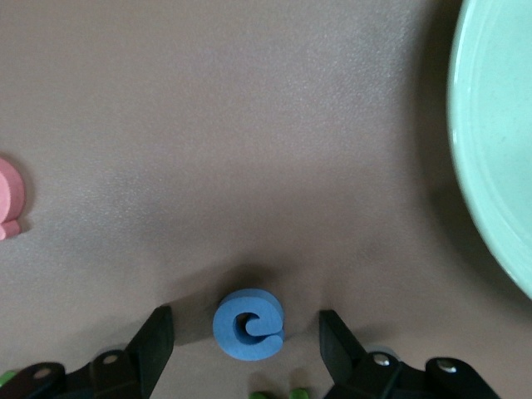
Is the mint green plate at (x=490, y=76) less than 8.7 in away from the gripper tips or not?
A. Yes B. No
-> A
